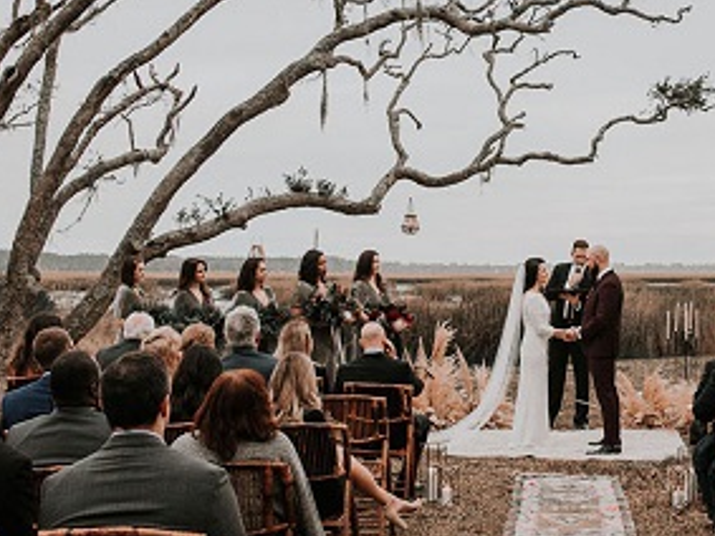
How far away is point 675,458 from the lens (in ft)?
37.2

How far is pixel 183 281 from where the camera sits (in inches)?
446

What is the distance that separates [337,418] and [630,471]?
3591 millimetres

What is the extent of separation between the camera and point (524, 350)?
12.5m

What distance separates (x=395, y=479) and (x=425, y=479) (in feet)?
2.14

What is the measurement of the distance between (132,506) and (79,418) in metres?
1.17

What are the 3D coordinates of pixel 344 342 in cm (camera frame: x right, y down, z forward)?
(-11, 69, 1335)

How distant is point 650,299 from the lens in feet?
85.4

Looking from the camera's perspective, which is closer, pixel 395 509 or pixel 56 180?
pixel 395 509

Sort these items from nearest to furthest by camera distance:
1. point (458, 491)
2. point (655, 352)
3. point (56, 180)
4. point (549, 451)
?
1. point (458, 491)
2. point (549, 451)
3. point (56, 180)
4. point (655, 352)

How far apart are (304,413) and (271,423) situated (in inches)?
58.9

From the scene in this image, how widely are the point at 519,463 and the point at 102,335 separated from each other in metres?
23.2

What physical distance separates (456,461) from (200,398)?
5.55 metres

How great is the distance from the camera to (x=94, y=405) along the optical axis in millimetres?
5322

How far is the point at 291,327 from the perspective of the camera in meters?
7.64

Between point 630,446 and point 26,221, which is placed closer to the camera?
point 630,446

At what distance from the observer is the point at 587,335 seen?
11.9 m

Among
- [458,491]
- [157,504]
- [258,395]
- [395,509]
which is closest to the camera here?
[157,504]

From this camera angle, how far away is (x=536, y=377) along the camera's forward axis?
40.6 feet

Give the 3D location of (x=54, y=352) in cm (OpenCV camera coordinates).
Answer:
(-139, 38, 680)

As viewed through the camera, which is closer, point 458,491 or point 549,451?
point 458,491

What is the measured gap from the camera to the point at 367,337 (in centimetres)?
878

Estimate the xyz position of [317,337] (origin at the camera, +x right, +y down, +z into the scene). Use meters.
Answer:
(-0.34, 0.60, 12.48)
